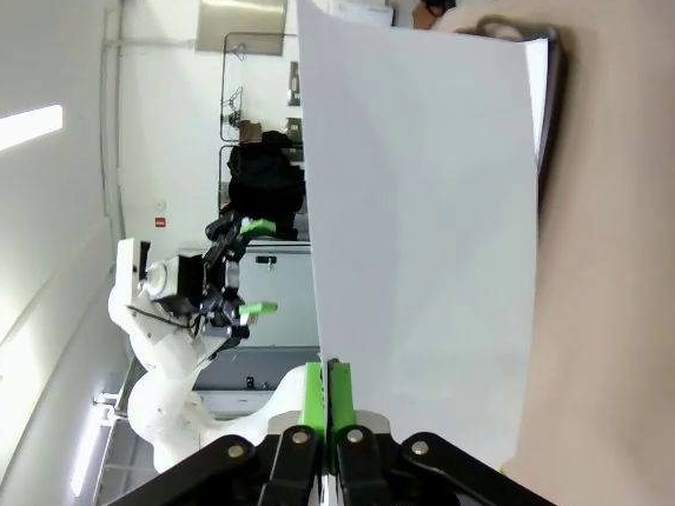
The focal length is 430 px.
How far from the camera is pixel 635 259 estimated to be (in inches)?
12.28

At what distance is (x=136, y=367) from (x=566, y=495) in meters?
4.74

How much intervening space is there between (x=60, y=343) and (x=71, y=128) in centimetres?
168.9

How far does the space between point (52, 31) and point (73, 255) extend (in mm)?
1793

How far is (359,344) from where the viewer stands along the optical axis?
166 mm

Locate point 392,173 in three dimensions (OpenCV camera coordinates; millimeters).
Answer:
(21, -29, 155)

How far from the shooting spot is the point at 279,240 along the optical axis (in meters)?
4.38

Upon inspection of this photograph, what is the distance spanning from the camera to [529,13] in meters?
0.43

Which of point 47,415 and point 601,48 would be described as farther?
point 47,415

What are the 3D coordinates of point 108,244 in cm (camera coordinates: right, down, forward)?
(-234.4, -9.7, 394.1)

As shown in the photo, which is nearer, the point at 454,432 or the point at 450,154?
the point at 450,154

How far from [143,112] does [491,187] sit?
4.31 metres

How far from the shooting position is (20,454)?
1870 millimetres

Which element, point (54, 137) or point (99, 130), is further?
point (99, 130)

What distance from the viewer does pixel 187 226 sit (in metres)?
4.31

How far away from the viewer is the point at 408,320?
173 millimetres

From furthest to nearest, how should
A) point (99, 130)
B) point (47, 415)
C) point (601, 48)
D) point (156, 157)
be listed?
point (156, 157) > point (99, 130) > point (47, 415) > point (601, 48)

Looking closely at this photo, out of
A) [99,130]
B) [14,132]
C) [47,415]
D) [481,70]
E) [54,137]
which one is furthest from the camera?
[99,130]

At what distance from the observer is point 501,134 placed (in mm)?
170

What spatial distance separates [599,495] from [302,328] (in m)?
4.64

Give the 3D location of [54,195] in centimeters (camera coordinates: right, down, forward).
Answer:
(-210.1, -43.4, 266.4)

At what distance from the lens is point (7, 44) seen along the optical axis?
1.74 m

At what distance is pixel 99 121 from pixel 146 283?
3.80m
